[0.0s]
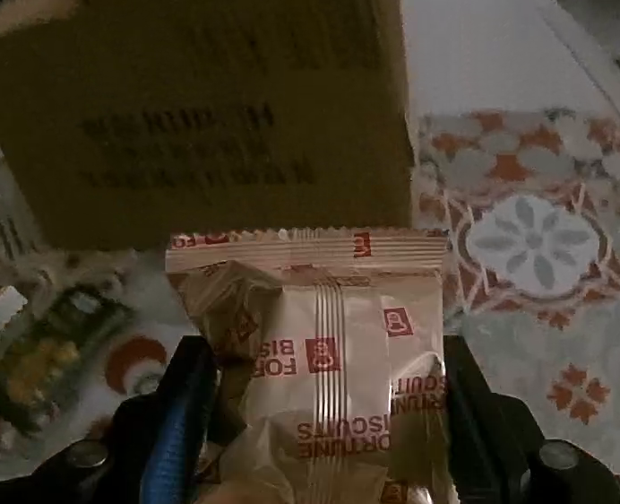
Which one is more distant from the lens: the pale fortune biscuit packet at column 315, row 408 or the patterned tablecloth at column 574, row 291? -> It would be the patterned tablecloth.
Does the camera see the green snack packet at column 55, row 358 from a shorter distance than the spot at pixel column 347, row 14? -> nope
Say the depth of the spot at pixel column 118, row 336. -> 27.5 cm.
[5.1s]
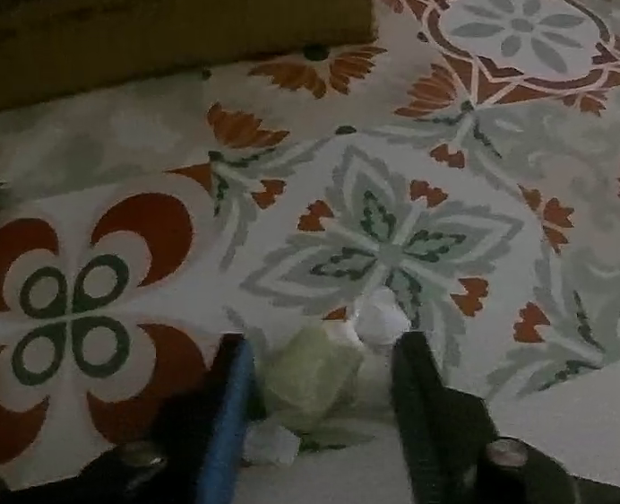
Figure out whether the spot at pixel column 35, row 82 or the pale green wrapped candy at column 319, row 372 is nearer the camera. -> Closer: the pale green wrapped candy at column 319, row 372
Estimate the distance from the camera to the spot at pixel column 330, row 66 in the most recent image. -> Estimated at 20.0 cm.
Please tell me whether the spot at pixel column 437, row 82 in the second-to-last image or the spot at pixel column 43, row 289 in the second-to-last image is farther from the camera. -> Probably the spot at pixel column 437, row 82 in the second-to-last image.
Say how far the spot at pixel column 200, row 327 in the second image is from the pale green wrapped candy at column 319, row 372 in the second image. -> My estimate is 3.6 cm.
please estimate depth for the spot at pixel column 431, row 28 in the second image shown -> Looks like 21.1 cm.
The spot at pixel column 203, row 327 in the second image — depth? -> Maybe 14.0 cm.
